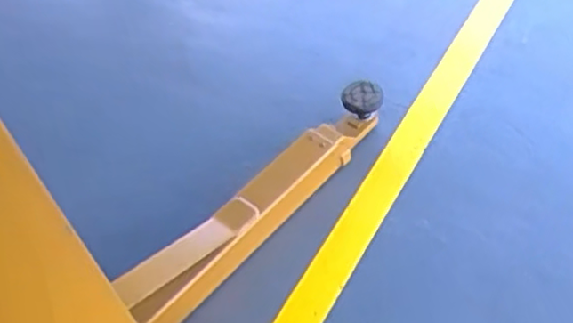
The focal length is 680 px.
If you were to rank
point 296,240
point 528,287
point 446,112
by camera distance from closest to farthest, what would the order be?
1. point 528,287
2. point 296,240
3. point 446,112

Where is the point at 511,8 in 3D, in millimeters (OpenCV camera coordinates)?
(676, -462, 1977)

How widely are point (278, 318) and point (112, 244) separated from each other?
0.72 metres

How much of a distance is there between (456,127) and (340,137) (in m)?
0.32

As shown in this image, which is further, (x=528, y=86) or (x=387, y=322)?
(x=528, y=86)

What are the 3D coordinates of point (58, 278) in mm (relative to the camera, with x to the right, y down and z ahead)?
(-281, 145, 900)

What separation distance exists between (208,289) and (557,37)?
118.8 centimetres

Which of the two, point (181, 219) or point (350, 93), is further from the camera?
point (181, 219)

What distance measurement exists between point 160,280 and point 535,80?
111.2cm

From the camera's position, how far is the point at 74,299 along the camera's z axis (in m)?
0.93

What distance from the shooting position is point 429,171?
67.44 inches

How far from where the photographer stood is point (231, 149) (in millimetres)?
2026

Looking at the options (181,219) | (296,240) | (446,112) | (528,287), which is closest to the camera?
(528,287)

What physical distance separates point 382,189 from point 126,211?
79.2 cm

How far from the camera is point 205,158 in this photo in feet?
6.66

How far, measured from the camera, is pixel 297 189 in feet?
5.41

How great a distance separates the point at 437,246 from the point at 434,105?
42.1cm

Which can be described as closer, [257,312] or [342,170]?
[257,312]

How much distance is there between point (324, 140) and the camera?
1706 mm

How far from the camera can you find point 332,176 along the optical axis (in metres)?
1.70

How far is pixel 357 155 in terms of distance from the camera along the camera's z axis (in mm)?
1747

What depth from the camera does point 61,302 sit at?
0.92m

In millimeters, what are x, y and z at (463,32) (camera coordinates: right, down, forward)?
(514, -376, 1930)
